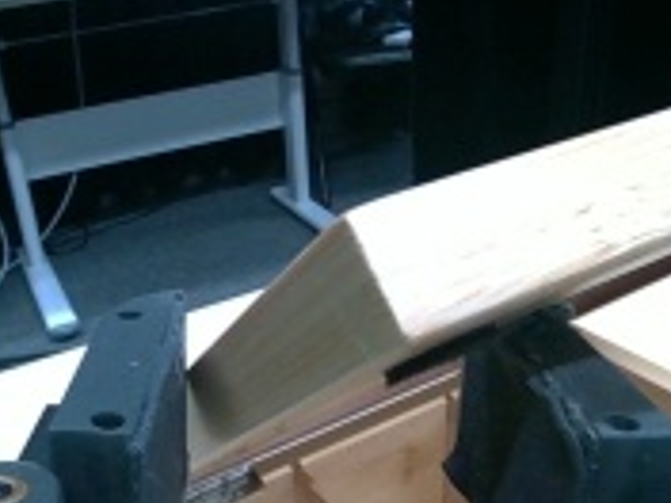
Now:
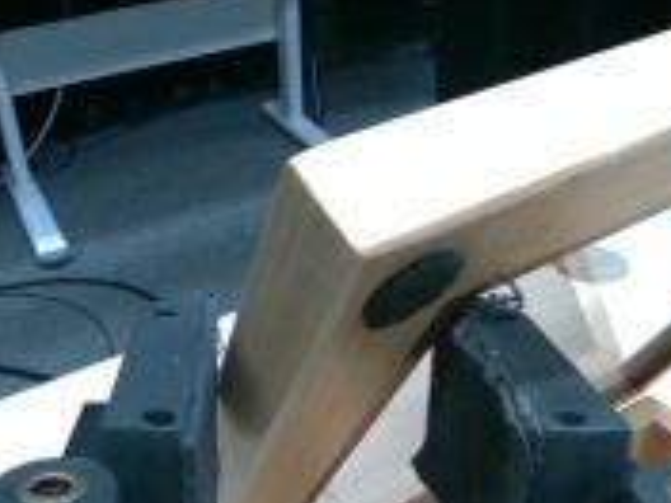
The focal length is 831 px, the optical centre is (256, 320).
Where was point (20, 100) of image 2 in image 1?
[37, 184]
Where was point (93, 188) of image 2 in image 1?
[105, 268]
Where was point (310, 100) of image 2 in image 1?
[317, 186]
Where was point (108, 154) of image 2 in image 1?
[121, 237]
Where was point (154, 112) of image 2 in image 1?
[167, 199]
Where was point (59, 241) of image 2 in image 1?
[69, 316]
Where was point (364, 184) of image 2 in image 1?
moved
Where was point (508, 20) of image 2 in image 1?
[499, 95]
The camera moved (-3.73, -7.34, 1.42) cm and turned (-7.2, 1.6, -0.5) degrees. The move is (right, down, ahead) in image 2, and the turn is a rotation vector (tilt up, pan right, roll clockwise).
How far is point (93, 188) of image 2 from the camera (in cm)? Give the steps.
Same point in image 1: (105, 268)
Lens distortion: small
Without the rotation = (105, 268) rotated by (7.2, -1.6, 0.5) degrees = (79, 160)
Shift in y = 160 − 188 = -28 px
Pixels from centre = 160 − 320 = -160 px
Depth = (focal length × move down − pixels from centre × move ahead) / shift = (831 × (-7.34) − (-160) × 1.42) / (-28) = (-6099.54 − (-227.2)) / (-28) = -5872.34 / (-28) = 209.7 cm
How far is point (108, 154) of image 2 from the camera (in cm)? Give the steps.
Same point in image 1: (121, 237)
Lens distortion: small
Without the rotation = (121, 237) rotated by (7.2, -1.6, 0.5) degrees = (95, 128)
Shift in y = 128 − 154 = -26 px
Pixels from centre = 128 − 320 = -192 px
Depth = (focal length × move down − pixels from centre × move ahead) / shift = (831 × (-7.34) − (-192) × 1.42) / (-26) = (-6099.54 − (-272.64)) / (-26) = -5826.9 / (-26) = 224.1 cm
